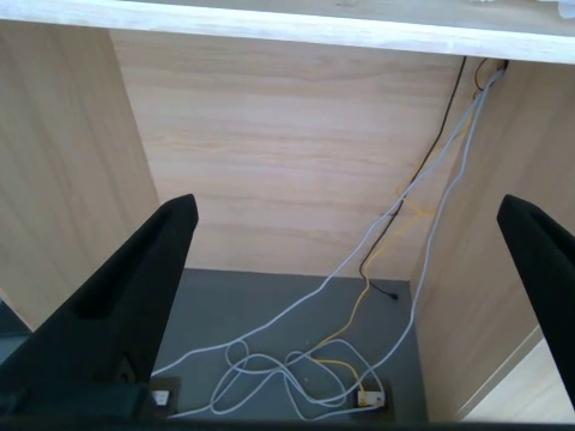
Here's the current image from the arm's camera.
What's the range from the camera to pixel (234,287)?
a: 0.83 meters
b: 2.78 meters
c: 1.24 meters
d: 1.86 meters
c
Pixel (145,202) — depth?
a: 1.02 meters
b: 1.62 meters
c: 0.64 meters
a
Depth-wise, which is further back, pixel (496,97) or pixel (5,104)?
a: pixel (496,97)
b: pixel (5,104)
a
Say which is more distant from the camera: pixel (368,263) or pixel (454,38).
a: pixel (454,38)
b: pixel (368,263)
b
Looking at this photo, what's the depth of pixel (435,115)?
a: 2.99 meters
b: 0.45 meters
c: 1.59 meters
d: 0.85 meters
d
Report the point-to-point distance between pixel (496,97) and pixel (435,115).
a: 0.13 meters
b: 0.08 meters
a
